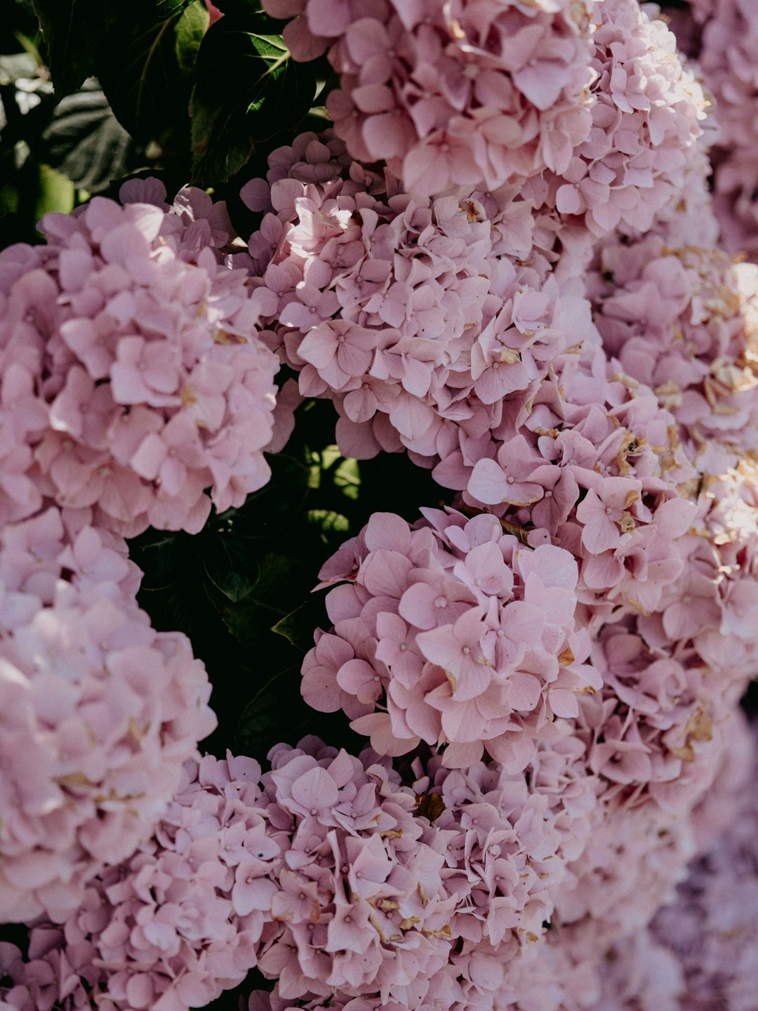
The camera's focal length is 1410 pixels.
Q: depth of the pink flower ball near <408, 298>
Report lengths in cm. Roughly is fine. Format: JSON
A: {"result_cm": 68}
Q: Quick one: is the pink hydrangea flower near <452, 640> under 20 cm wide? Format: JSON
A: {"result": true}
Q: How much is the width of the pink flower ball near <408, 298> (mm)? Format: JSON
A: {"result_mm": 173}
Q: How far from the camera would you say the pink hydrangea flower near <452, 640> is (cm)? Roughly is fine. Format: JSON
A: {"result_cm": 65}
